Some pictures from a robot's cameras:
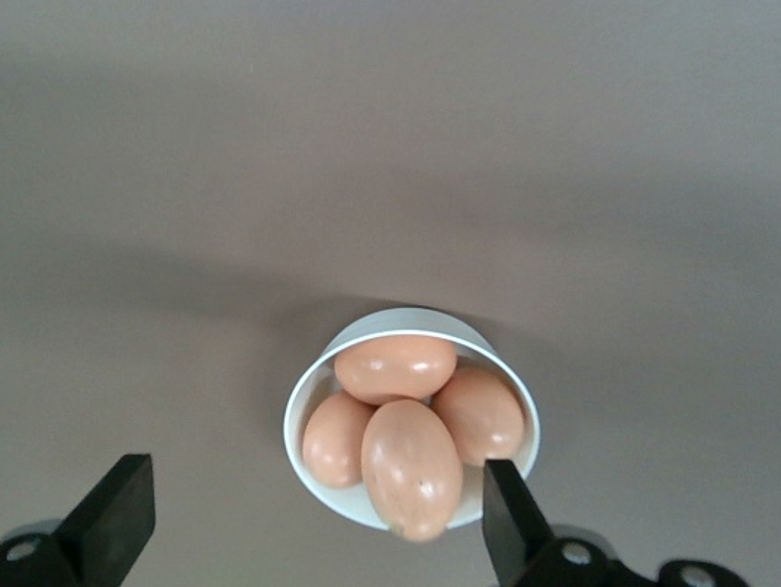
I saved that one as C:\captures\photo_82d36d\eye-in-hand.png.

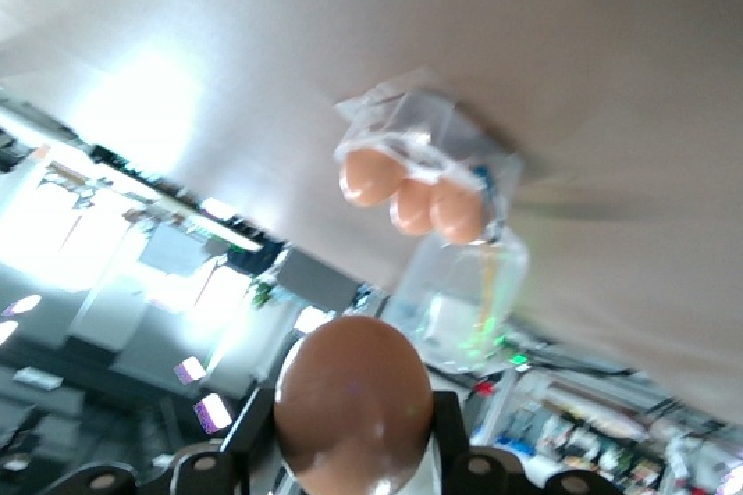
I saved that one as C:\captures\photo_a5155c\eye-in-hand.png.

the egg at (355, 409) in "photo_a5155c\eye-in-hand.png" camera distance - 148 mm
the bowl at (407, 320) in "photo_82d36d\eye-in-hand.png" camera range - 259 mm
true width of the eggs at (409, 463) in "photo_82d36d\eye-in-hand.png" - 42 mm
